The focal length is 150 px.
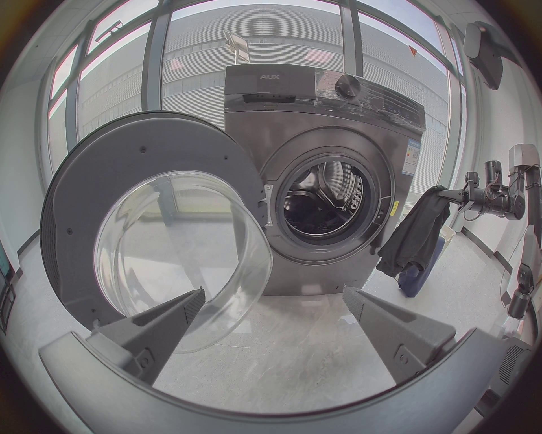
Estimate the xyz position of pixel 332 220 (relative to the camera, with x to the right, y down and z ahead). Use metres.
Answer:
(0.246, 0.017, 0.559)

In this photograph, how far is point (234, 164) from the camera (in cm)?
25.1

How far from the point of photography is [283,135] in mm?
325

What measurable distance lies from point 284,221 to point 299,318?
44.6 cm

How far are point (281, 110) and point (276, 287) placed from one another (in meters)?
0.631

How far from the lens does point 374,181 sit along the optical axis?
1.239ft

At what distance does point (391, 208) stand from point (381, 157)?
184mm

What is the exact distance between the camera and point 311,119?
0.302 metres

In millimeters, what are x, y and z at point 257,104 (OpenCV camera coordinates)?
(-31, -258, 286)

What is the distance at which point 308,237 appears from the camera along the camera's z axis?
54.1 centimetres

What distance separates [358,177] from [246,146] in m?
0.352

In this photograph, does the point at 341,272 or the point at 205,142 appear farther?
the point at 341,272

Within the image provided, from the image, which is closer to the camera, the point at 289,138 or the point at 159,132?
the point at 159,132

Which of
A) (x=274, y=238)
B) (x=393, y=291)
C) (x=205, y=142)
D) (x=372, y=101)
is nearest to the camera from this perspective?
(x=205, y=142)

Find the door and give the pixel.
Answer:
(152,227)

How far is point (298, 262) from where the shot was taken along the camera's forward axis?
519 mm

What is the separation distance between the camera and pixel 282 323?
1.725 ft

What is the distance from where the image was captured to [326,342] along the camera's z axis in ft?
1.448
